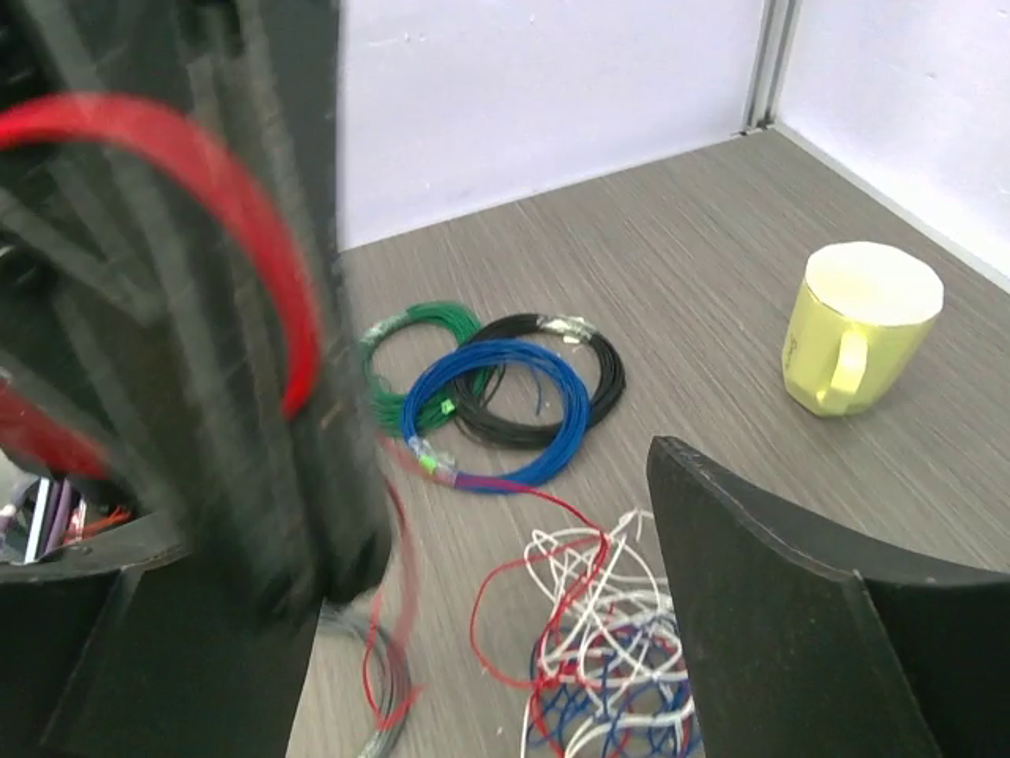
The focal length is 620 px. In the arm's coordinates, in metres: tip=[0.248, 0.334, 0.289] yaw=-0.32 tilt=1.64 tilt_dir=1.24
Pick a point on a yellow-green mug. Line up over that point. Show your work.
Yellow-green mug: at (868, 308)
Spot straight below the gripper: (542, 745)
Offset right in the picture ≈ 0.217 m
Offset up in the picture ≈ 0.209 m
Picture right, in the arm's axes = (cos(yaw), sin(yaw)) = (cos(-0.32), sin(-0.32)) = (0.949, -0.315)
Picture up, in the arm's axes = (-sin(yaw), cos(yaw)) = (0.315, 0.949)
Move = offset right × picture right + offset up × picture up = 0.217 × (0.949, -0.315) + 0.209 × (0.315, 0.949) = (0.272, 0.130) m
Target = tip + move = (0.248, 0.334) + (0.272, 0.130) = (0.520, 0.464) m
Distance to move = √(0.272² + 0.130²) = 0.301 m
Lined up already (within 0.02 m)? 0.301 ≥ 0.02, so no
